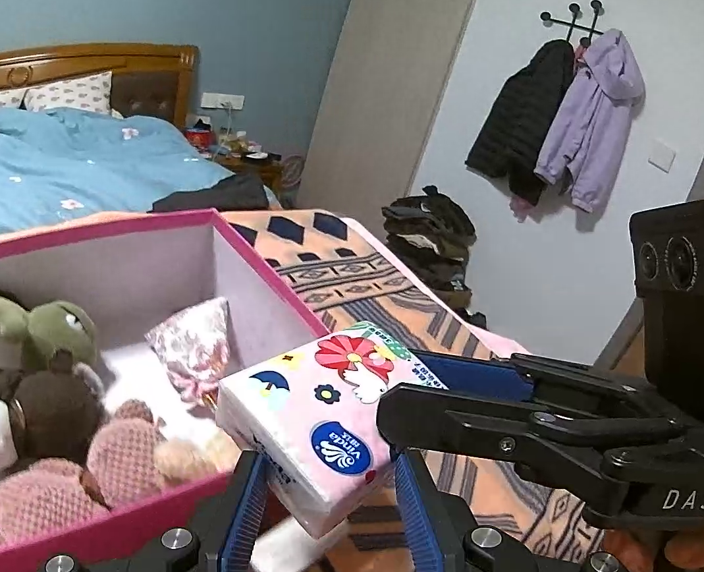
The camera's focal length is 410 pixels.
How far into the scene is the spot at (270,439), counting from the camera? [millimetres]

Around 109 millimetres.

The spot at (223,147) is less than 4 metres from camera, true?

Yes

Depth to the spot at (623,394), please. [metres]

The camera is 0.136 metres from the spot at (623,394).

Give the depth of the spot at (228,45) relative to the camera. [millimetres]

Estimated at 1670 millimetres.

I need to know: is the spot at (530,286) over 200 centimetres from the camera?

No

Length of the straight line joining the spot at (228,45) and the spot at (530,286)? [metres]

About 1.697 metres.

